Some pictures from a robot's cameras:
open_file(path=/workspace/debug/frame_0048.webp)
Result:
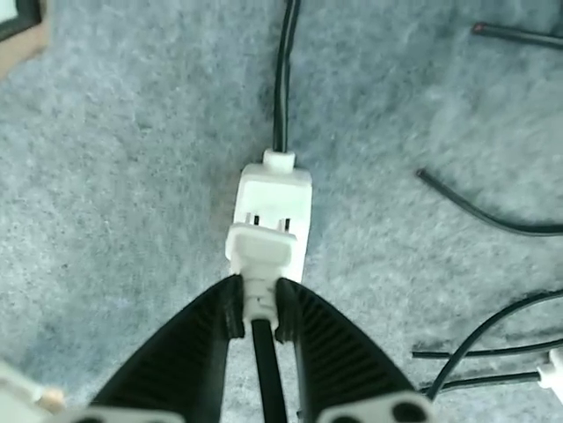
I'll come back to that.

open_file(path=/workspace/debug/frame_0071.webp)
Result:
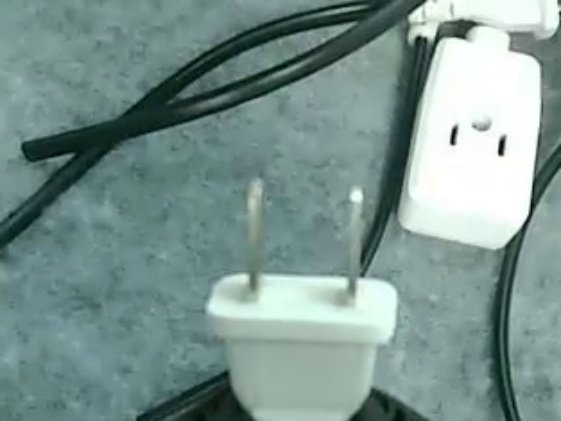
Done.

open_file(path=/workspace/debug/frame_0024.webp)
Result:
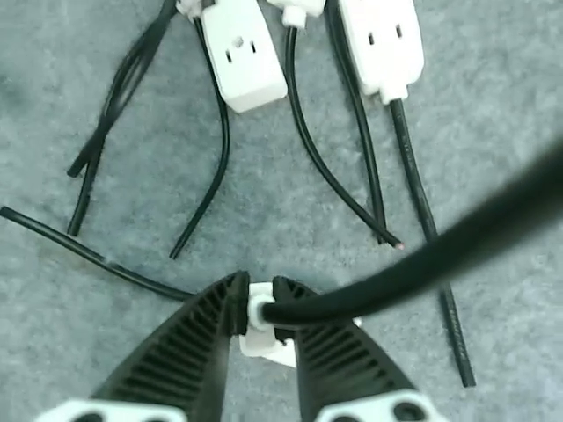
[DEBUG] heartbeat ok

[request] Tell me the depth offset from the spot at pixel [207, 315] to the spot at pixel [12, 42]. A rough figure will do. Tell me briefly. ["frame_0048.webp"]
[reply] Around 35 mm deeper.
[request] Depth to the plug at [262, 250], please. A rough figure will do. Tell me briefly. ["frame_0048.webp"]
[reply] Looks like 131 mm.
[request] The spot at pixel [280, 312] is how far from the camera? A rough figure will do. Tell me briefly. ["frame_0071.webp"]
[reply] Roughly 110 mm.
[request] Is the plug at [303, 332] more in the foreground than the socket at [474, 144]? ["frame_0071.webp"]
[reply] Yes
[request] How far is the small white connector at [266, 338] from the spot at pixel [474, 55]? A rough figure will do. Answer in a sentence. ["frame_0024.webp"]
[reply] It's about 155 mm.
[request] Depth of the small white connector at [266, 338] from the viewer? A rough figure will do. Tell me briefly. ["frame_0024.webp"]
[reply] Depth: 124 mm.
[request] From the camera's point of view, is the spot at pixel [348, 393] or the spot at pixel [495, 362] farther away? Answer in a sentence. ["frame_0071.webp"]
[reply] It's the spot at pixel [495, 362].
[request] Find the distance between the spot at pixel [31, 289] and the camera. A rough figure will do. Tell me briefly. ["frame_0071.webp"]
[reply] 201 mm or so.
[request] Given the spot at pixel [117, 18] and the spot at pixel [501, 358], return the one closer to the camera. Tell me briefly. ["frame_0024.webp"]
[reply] Going with the spot at pixel [501, 358].
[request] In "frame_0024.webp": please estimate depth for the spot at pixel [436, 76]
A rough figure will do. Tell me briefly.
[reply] Depth: 184 mm.
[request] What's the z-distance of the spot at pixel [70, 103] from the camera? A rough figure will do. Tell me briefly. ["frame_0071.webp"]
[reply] Maybe 218 mm.
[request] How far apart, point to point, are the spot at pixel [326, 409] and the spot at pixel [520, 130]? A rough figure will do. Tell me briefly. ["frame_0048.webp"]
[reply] Somewhere around 130 mm.
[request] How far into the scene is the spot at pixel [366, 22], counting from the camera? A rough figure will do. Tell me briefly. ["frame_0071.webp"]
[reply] Depth: 191 mm.
